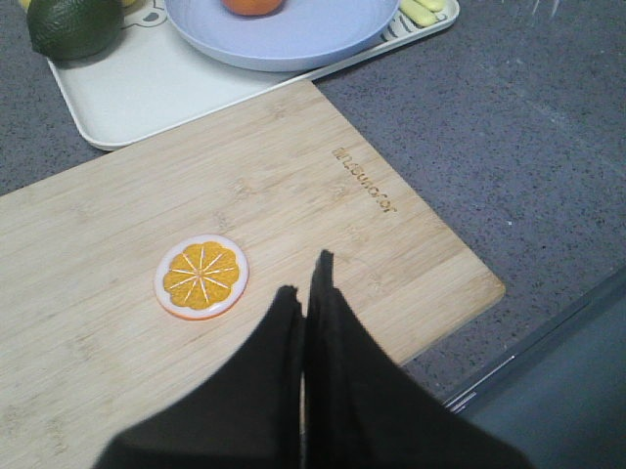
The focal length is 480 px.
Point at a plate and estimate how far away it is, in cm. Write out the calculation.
Position in the image: (307, 34)
Edge pixels: (182, 35), (378, 35)
Apparent size = 378 - 182 = 196 px
Actual size ≈ 17.8 cm
Depth = focal length * actual size / apparent size = 480 * 17.8 / 196 = 43.6 cm
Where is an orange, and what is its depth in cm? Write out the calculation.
Position in the image: (201, 278)
Edge pixels: (155, 277), (246, 277)
Apparent size = 246 - 155 = 91 px
Actual size ≈ 5.7 cm
Depth = focal length * actual size / apparent size = 480 * 5.7 / 91 = 30.1 cm
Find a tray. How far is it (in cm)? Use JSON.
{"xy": [155, 83], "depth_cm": 43.5}
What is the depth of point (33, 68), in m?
0.447
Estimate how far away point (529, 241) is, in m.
0.331
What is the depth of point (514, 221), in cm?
34.2
